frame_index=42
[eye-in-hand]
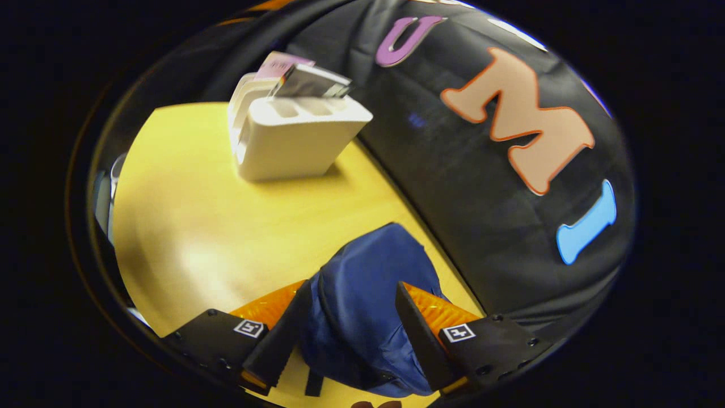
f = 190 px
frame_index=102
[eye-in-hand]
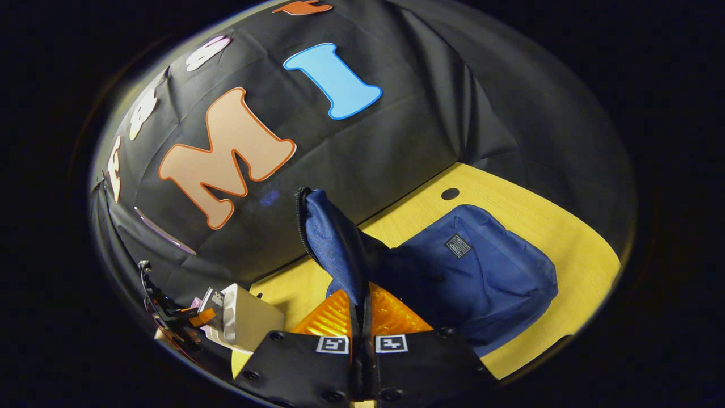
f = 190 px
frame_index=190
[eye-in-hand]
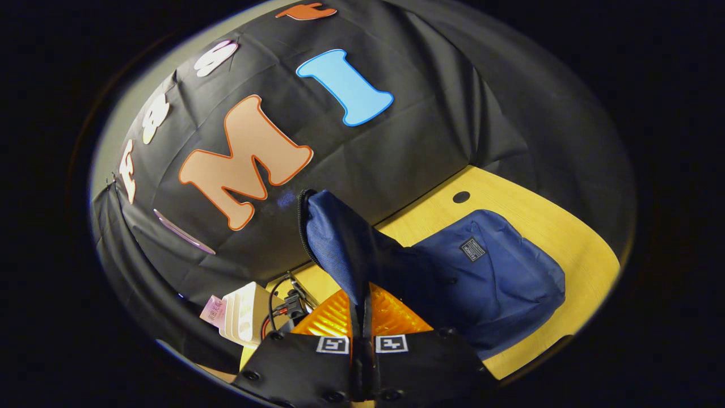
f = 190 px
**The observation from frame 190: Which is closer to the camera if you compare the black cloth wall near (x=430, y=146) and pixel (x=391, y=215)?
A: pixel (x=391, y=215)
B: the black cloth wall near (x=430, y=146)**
B

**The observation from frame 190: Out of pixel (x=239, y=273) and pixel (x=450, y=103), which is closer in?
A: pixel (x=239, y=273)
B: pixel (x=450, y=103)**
B

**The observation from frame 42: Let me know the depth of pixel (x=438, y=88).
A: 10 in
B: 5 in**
A

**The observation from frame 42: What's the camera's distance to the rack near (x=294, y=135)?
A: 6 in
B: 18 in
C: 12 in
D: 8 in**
D

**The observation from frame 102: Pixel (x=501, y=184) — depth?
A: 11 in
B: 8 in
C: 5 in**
A

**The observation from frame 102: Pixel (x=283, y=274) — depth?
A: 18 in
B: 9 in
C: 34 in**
A

